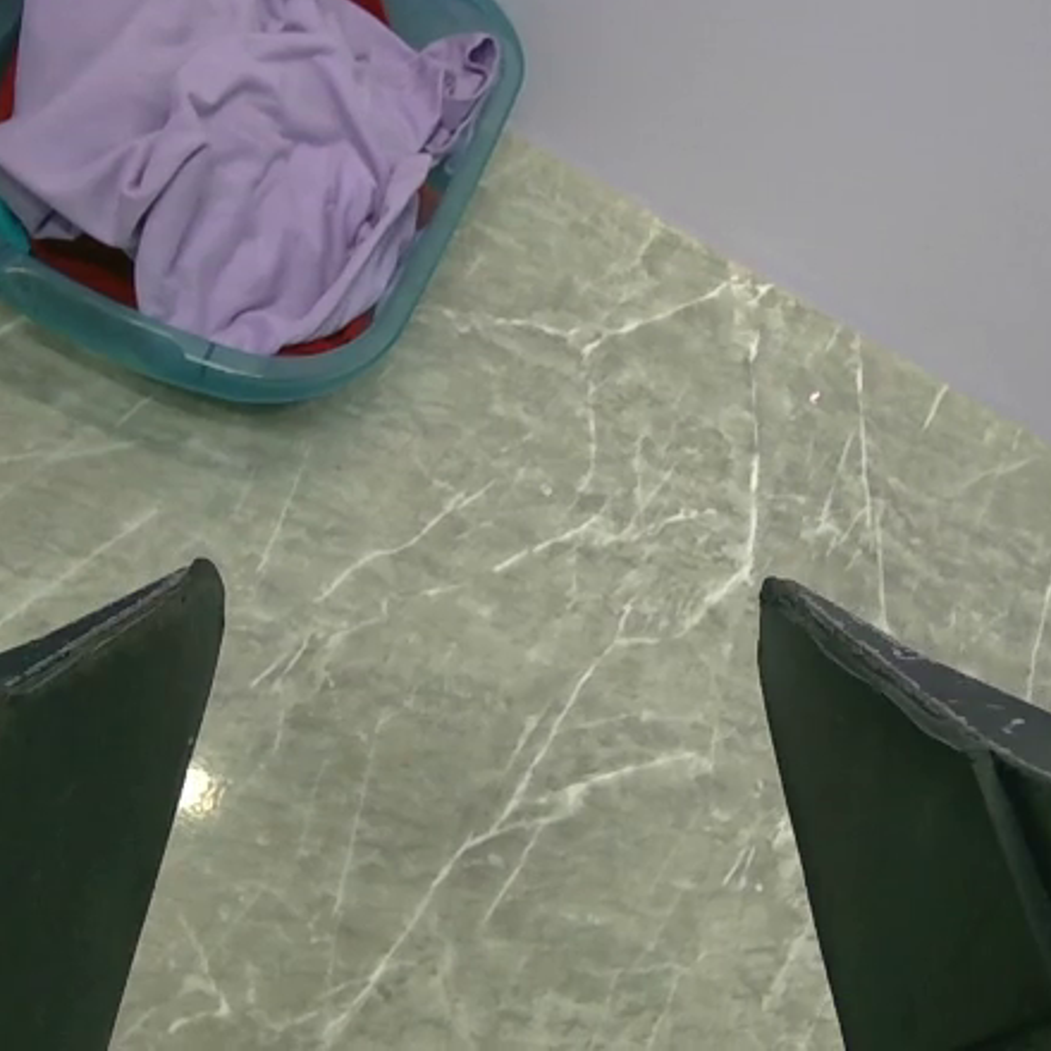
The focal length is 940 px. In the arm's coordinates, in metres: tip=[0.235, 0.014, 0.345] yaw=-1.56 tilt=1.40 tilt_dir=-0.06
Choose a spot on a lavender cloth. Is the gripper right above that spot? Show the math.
Lavender cloth: at (223, 120)
Where the gripper would land: (209, 851)
Offset right in the image ≈ -0.065 m
Offset up in the image ≈ 0.322 m
Image right, in the arm's axes = (cos(yaw), sin(yaw)) = (cos(-1.56), sin(-1.56)) = (0.011, -1.000)
Image up, in the arm's axes = (-sin(yaw), cos(yaw)) = (1.000, 0.011)
Move = offset right * image right + offset up * image up = -0.065 * (0.011, -1.000) + 0.322 * (1.000, 0.011) = (0.321, 0.069) m
New position = tip + move = (0.235, 0.014) + (0.321, 0.069) = (0.556, 0.083) m
Length of the move = sqrt(0.321^2 + 0.069^2) = 0.328 m
Lined up (within 0.02 m)? 0.328 >= 0.02, so no
